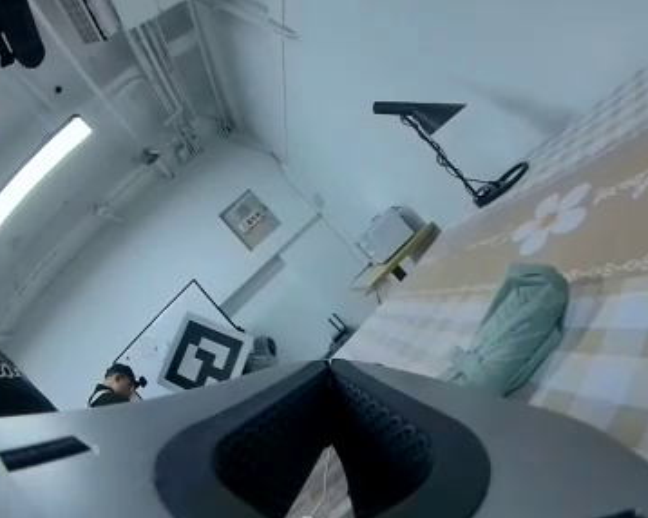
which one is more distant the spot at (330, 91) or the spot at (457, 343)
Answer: The spot at (330, 91)
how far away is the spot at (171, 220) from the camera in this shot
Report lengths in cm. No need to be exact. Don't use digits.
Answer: Two hundred eighty-five centimetres
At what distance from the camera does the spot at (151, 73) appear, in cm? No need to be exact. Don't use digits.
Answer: One hundred seventy-eight centimetres
